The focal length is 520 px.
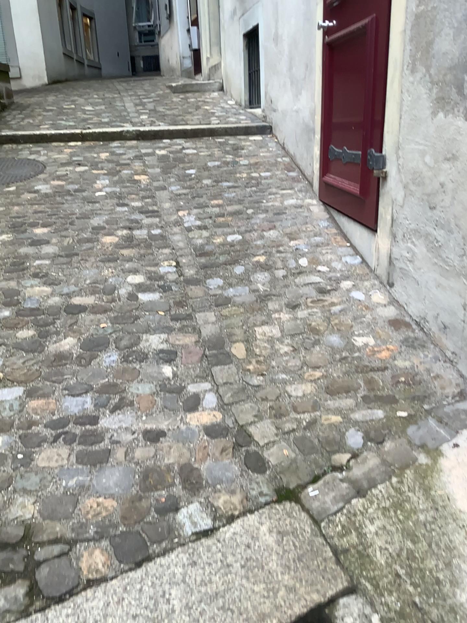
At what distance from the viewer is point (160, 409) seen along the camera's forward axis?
1.74 m

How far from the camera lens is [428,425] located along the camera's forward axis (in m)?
1.61

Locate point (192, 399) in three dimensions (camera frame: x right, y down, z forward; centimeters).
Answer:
(-14, 33, 178)

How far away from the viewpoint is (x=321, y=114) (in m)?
3.09

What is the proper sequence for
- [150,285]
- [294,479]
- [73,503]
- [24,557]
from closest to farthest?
1. [24,557]
2. [73,503]
3. [294,479]
4. [150,285]

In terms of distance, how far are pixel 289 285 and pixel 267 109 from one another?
2914mm

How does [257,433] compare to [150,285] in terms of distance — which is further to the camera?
[150,285]

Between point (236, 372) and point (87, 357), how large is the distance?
56 centimetres

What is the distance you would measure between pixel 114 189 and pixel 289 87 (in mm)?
1572

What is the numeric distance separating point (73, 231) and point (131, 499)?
6.07ft

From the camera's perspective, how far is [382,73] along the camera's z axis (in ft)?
7.19

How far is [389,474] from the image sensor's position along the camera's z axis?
58.2 inches

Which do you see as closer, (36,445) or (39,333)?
(36,445)

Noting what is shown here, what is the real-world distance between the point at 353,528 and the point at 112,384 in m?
0.93

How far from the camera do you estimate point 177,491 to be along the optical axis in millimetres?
1446

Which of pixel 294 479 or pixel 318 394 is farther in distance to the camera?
pixel 318 394

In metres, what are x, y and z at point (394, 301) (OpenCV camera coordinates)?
(0.69, -0.01, 2.20)

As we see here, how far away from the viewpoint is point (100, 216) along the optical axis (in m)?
3.07

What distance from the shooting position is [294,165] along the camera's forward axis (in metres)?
3.84

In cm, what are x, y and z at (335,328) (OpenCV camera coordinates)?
(41, 10, 206)

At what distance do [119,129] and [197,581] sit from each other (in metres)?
4.28

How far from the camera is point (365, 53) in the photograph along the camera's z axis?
2316 mm

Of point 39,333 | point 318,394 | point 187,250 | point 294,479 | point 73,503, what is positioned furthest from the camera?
point 187,250
